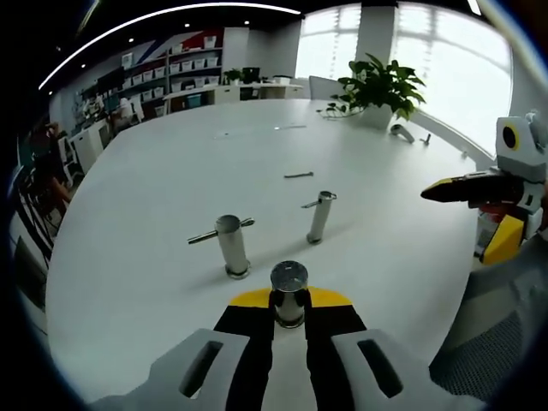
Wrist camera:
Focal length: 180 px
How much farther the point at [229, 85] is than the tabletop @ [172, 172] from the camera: 2279 mm.
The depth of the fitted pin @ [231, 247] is 133 mm.
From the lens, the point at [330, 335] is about 59 mm away.
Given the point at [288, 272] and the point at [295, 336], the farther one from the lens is the point at [295, 336].
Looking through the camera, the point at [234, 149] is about 371 mm away.
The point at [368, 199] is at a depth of 278 mm.
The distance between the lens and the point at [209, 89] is 2183 mm.
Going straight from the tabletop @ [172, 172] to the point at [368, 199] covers 357 mm.
